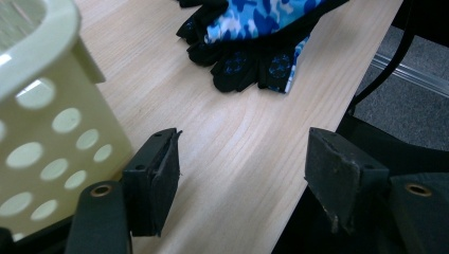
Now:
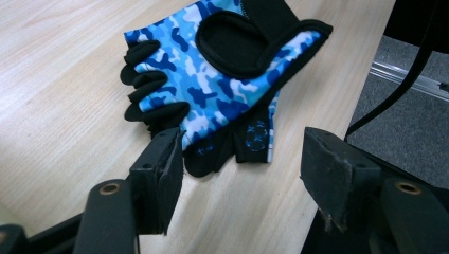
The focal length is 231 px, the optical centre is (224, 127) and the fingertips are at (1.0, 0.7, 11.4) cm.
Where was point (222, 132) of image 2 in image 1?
[249, 61]
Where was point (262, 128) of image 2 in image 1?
[286, 61]
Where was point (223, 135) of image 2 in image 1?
[251, 63]
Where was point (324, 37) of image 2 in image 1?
out of view
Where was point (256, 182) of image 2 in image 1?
[273, 107]
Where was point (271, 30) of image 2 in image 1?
out of view
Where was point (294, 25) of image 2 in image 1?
out of view
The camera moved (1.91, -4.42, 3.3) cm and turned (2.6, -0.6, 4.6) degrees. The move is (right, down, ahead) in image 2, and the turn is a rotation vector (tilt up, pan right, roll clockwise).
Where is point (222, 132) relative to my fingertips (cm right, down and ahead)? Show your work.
In image 1: (249, 61)
Lens distortion: small
With the camera's turn undone = (249, 61) rotated by (-2.6, 0.6, -4.6) degrees = (246, 70)
Parallax in y = 70 − 132 = -62 px
Pixels from centre = 70 − 127 = -57 px
Depth = (focal length × move down − pixels from centre × move ahead) ÷ parallax = (231 × (-4.42) − (-57) × 3.3) ÷ (-62) = (-1021.02 − (-188.1)) ÷ (-62) = -832.92 ÷ (-62) = 13.4 cm
Right of the camera = (x − centre x) × depth ÷ focal length = (222 − 224) × 13.4 ÷ 231 = -0.1 cm
Down from the camera = (y − centre y) × depth ÷ focal length = (132 − 127) × 13.4 ÷ 231 = 0.3 cm
Offset = (right, down, depth) − fingertips = (-0.1, 0.3, 13.4) − (1.0, 0.7, 11.4) = (-1.1, -0.4, 2.0) cm
Between the fingers? no
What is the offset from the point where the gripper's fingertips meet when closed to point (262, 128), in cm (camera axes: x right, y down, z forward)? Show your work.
In image 1: (286, 61)
Lens distortion: small
With the camera's turn undone = (286, 61) rotated by (-2.6, 0.6, -4.6) degrees = (283, 67)
Parallax in y = 67 − 128 = -61 px
Pixels from centre = 67 − 127 = -60 px
Depth = (focal length × move down − pixels from centre × move ahead) ÷ parallax = (231 × (-4.42) − (-60) × 3.3) ÷ (-61) = (-1021.02 − (-198)) ÷ (-61) = -823.02 ÷ (-61) = 13.5 cm
Right of the camera = (x − centre x) × depth ÷ focal length = (262 − 224) × 13.5 ÷ 231 = 2.2 cm
Down from the camera = (y − centre y) × depth ÷ focal length = (128 − 127) × 13.5 ÷ 231 = 0.1 cm
Offset = (right, down, depth) − fingertips = (2.2, 0.1, 13.5) − (1.0, 0.7, 11.4) = (1.2, -0.6, 2.1) cm
Between the fingers? no
